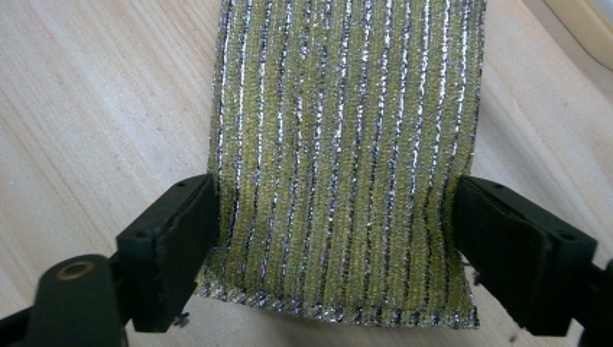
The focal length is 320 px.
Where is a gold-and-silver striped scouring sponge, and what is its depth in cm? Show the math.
Location: (347, 83)
Opposite edges: (210, 158), (469, 164)
Apparent span = sqrt((469 - 210)^2 + (164 - 158)^2) = 259 px
True span: about 7.6 cm
Distance from the camera = focal length * true span / apparent span = 320 * 7.6 / 259 = 9.4 cm
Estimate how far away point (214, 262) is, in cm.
9.2
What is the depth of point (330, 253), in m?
0.089
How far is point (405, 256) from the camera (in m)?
0.089
